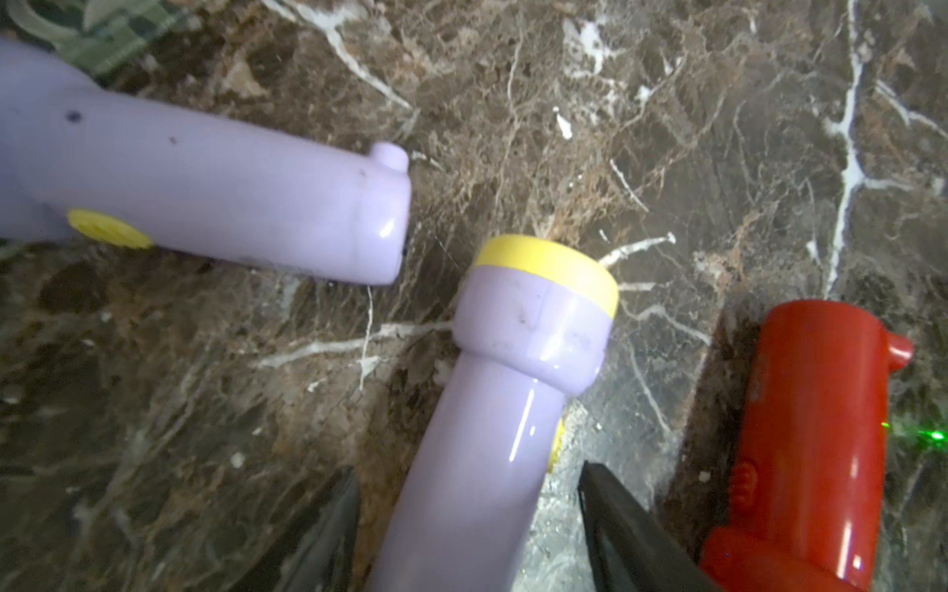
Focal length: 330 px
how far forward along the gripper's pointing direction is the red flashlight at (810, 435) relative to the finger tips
That'd be 1.7 cm.
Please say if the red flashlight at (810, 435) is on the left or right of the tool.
The red flashlight at (810, 435)? right.
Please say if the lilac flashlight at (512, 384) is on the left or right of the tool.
Right, judging by the image.
